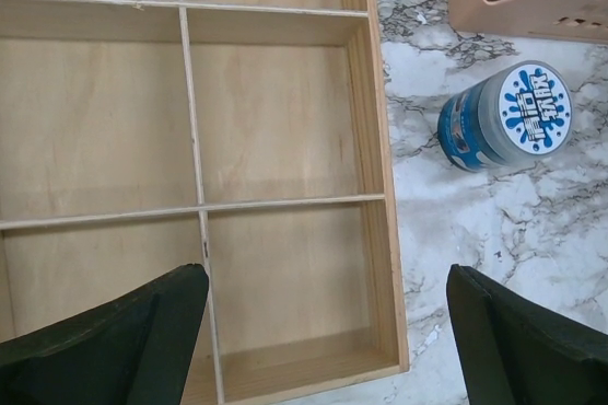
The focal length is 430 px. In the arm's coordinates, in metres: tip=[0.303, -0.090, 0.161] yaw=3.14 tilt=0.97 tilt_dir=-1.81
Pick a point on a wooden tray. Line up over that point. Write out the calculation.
Wooden tray: pixel (189, 104)
Where the gripper would land: (263, 262)
Gap right in the image ≈ -0.047 m
Gap up in the image ≈ 0.086 m
Image right, in the arm's axes = (cos(yaw), sin(yaw)) = (cos(3.14), sin(3.14)) = (-1.000, 0.002)
Image up, in the arm's axes = (-sin(yaw), cos(yaw)) = (-0.002, -1.000)
Move = gap right * image right + gap up * image up = -0.047 * (-1.000, 0.002) + 0.086 * (-0.002, -1.000) = (0.047, -0.086) m
New position = tip + move = (0.303, -0.090) + (0.047, -0.086) = (0.350, -0.176) m
Distance to move = sqrt(0.047^2 + (-0.086)^2) = 0.098 m
Lined up already (within 0.02 m)? 0.098 >= 0.02, so no
